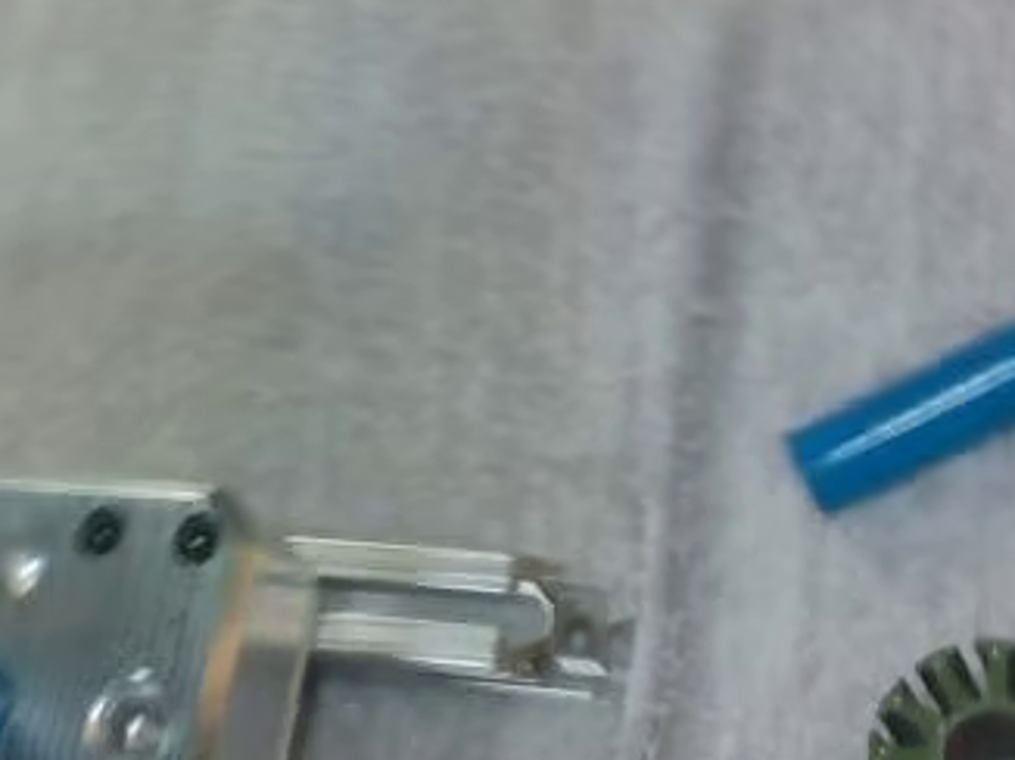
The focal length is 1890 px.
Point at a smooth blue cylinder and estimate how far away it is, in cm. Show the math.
Position in the image: (1010, 375)
Edges: (946, 354), (988, 437)
Size in pixels = √((988 − 946)² + (437 − 354)²) = 93 px
Physical size ≈ 1.8 cm
Depth = focal length × physical size ÷ size in pixels = 1890 × 1.8 ÷ 93 = 36.6 cm
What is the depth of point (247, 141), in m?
0.472
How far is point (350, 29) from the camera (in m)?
0.471
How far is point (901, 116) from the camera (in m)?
0.399
